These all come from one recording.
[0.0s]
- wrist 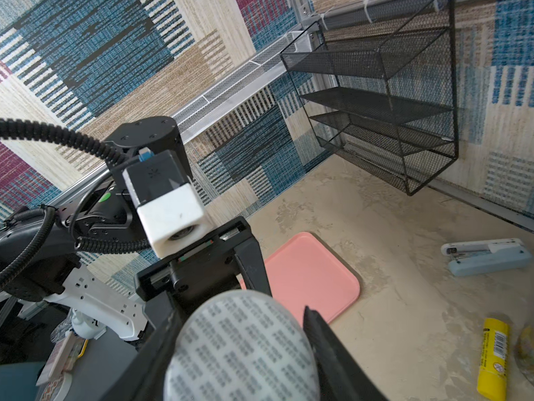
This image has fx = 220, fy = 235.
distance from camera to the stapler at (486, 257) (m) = 0.425
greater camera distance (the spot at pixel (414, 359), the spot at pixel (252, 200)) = spot at pixel (252, 200)
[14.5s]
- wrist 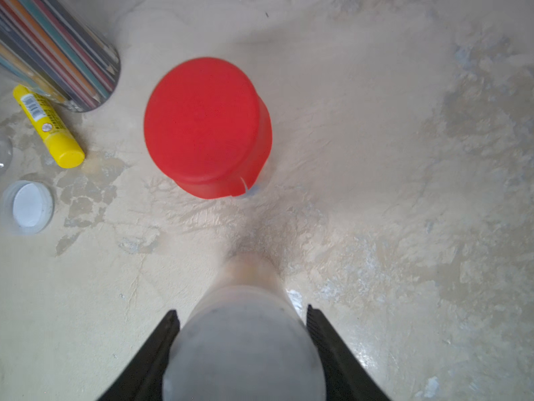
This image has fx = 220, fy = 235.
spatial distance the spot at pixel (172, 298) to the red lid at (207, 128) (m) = 0.167
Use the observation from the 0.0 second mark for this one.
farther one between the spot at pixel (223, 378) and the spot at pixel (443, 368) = spot at pixel (443, 368)
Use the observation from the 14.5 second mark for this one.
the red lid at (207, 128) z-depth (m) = 0.118
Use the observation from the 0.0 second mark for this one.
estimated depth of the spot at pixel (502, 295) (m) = 0.409
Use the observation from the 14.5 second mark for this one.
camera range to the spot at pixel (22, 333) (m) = 0.214
